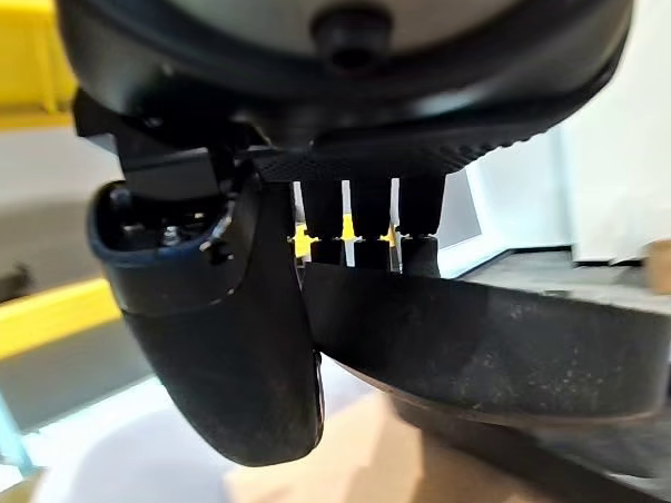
The camera is separated from point 294,35 by 1.7 inches.
The camera is separated from point 417,79 by 1.9 inches.
The camera is separated from point 286,400 by 3.0 inches.
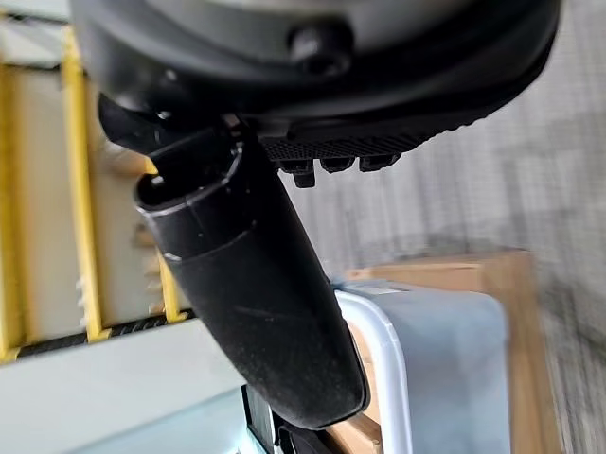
The camera is separated from point 306,410 by 3.1 inches.
The camera is separated from point 269,364 by 2.8 inches.
The camera is separated from point 552,298 by 20.5 inches.
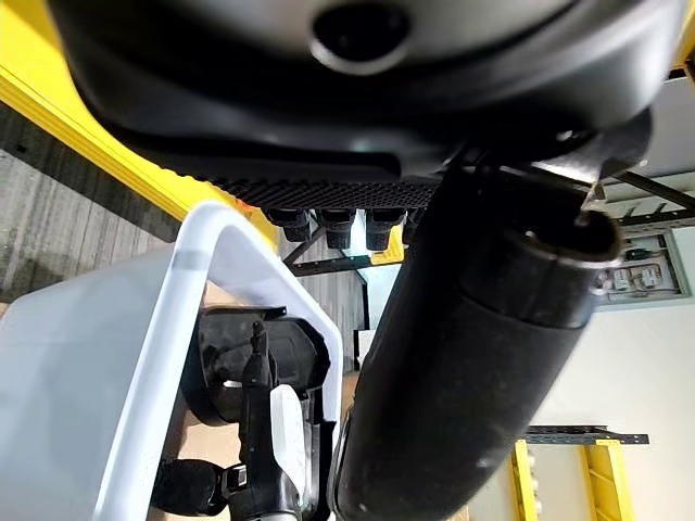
The camera is separated from point 275,318 by 18.9 inches.
The camera is separated from point 327,363 by 22.8 inches.
The camera is separated from point 453,326 by 2.5 inches.
